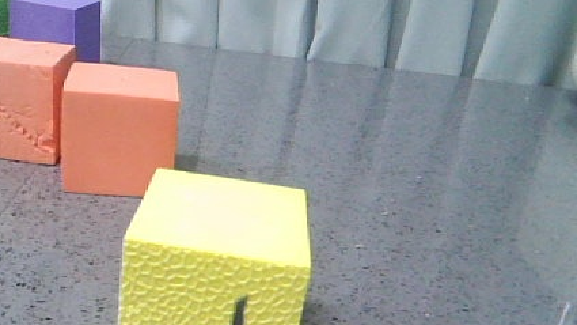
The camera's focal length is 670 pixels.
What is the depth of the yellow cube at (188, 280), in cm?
21.5
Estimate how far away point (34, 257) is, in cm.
31.0
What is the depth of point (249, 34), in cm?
75.0
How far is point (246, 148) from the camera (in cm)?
47.3
